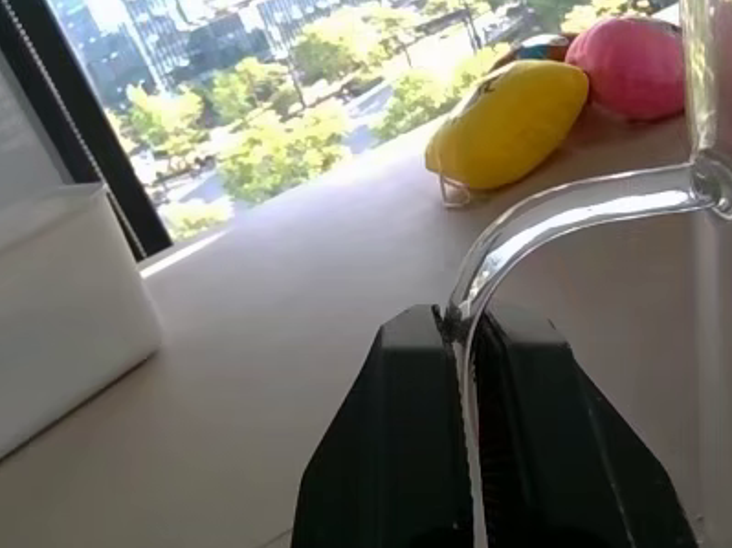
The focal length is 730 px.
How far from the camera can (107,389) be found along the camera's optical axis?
0.415 meters

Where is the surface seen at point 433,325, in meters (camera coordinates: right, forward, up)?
(0.008, 0.087, -0.006)

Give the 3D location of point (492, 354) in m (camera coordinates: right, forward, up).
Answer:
(0.014, 0.081, -0.009)

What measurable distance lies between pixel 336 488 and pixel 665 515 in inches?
1.15

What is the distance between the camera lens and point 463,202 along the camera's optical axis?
18.56 inches

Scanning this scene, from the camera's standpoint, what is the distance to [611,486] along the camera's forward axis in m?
0.065

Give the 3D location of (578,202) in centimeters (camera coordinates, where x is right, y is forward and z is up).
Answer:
(2.8, 9.5, 0.9)

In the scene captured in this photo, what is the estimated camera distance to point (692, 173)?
0.094m

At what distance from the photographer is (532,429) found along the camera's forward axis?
69 millimetres

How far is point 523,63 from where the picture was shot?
44.9 centimetres

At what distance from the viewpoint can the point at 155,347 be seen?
0.421m

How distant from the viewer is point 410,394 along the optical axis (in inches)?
2.89

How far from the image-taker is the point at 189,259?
0.617 meters
